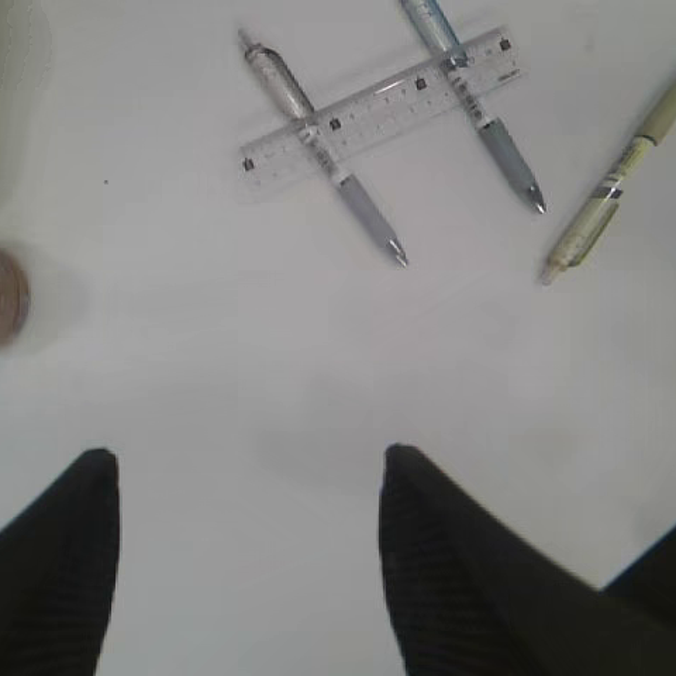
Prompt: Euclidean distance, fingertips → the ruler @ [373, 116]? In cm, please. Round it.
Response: 29 cm

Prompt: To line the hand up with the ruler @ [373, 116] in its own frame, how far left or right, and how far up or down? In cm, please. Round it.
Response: 7 cm to the right and 4 cm up

